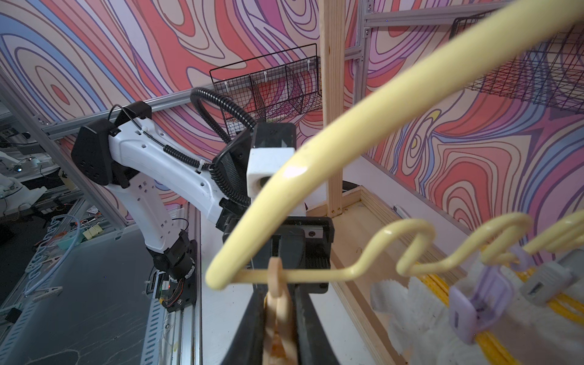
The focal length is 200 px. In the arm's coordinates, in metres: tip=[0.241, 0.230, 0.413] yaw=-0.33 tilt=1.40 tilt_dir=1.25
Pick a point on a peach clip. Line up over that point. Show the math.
Peach clip: pixel (277, 274)
Spot straight below the gripper: (283, 298)
Offset right in the picture ≈ -0.001 m
Offset up in the picture ≈ -0.001 m
Picture right, in the arm's axes = (cos(yaw), sin(yaw)) = (cos(-0.33), sin(-0.33)) = (0.946, -0.324)
Picture up, in the arm's axes = (-sin(yaw), cos(yaw)) = (0.324, 0.946)
Move = offset right * picture right + offset up * picture up = -0.001 * (0.946, -0.324) + (-0.001) * (0.324, 0.946) = (-0.001, -0.001) m
Goal = tip + move = (0.241, 0.230) + (-0.001, -0.001) = (0.240, 0.229) m
Distance to move = sqrt((-0.001)^2 + (-0.001)^2) = 0.001 m
Lined up already (within 0.02 m)? 0.001 < 0.02, so yes
